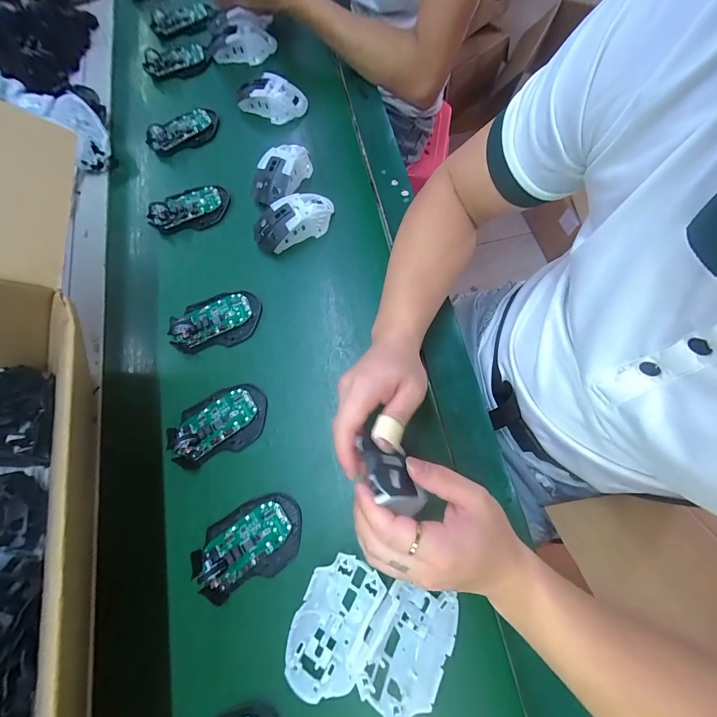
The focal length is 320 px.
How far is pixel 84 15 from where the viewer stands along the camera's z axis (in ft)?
1.987

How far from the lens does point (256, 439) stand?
375 millimetres

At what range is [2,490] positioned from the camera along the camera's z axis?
332mm

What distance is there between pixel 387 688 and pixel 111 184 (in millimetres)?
749

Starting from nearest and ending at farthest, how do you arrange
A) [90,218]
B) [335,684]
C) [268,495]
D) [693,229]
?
[693,229] → [335,684] → [268,495] → [90,218]

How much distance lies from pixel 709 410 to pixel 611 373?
6.7cm

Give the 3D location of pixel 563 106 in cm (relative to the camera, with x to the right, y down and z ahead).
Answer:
(14.5, -17.7, 22.6)

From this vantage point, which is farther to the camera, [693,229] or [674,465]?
[674,465]

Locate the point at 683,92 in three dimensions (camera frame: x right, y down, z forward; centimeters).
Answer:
(17.5, -14.4, 17.4)

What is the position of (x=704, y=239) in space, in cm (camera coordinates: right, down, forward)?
(18.6, -6.4, 17.3)

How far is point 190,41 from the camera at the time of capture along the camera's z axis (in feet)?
1.865

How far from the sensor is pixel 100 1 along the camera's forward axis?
61.8cm

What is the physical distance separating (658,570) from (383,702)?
0.299 m

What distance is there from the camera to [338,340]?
0.406m

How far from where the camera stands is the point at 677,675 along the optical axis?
0.213 meters

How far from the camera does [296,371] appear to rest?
39.7cm

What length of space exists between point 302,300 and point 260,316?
60 mm

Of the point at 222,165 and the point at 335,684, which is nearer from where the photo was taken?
the point at 335,684

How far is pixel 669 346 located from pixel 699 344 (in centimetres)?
2.0

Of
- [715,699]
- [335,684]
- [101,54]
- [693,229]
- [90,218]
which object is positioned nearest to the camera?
[693,229]

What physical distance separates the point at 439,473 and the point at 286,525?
0.181m

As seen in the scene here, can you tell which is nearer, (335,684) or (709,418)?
(709,418)

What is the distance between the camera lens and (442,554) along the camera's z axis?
22.4cm
